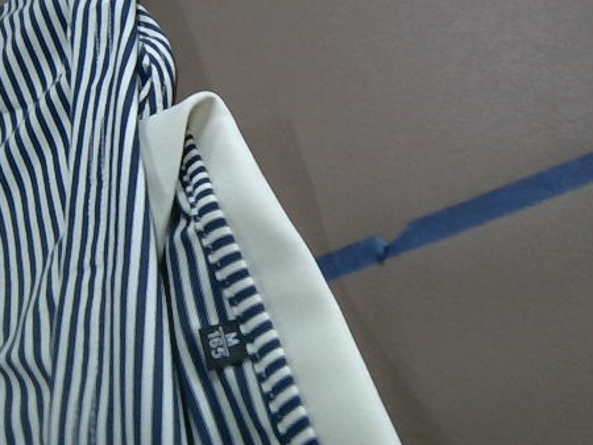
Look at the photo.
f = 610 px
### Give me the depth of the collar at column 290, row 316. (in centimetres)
~19 centimetres.

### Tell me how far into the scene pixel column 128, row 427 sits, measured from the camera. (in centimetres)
~20 centimetres.

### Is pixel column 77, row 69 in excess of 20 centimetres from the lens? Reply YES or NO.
YES.

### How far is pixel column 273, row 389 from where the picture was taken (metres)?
~0.19 metres.

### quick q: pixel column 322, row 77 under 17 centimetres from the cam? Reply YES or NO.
NO.

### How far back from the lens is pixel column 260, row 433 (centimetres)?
~19 centimetres.

